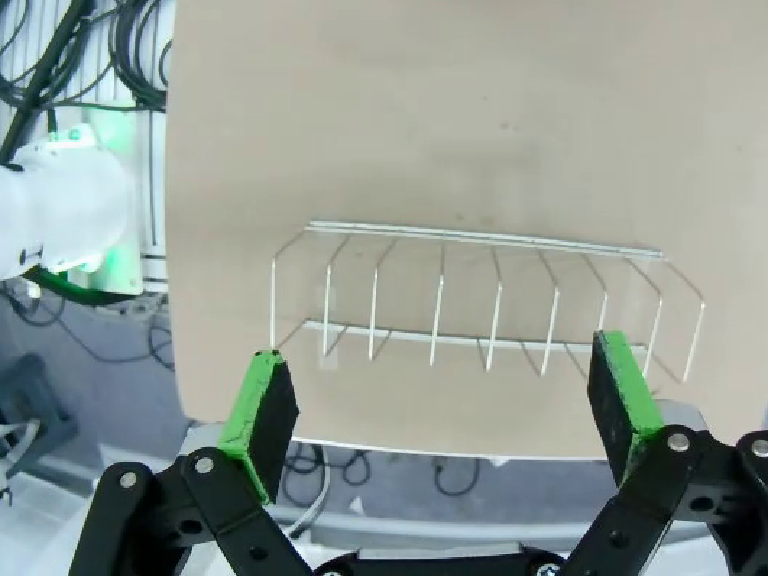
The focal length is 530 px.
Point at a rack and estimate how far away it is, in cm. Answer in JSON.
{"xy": [381, 285], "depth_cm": 43.5}
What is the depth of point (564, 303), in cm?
43.4
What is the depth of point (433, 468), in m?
1.514
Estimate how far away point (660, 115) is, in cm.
40.3
